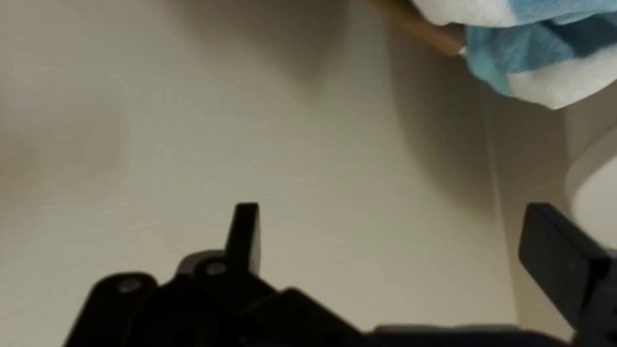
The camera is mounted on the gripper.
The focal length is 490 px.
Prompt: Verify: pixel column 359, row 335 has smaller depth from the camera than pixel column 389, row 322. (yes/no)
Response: Yes

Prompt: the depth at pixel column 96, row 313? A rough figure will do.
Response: About 10 cm from the camera.

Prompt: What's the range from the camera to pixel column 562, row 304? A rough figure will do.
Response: Depth: 14 cm.

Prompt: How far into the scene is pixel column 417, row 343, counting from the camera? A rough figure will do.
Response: It's roughly 10 cm from the lens.

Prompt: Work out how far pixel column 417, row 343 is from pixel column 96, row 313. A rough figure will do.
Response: Estimated: 6 cm.

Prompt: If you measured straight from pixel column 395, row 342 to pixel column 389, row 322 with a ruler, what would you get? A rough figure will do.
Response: Just about 61 cm.

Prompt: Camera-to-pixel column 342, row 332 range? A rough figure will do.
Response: Pixel column 342, row 332 sits about 9 cm away.

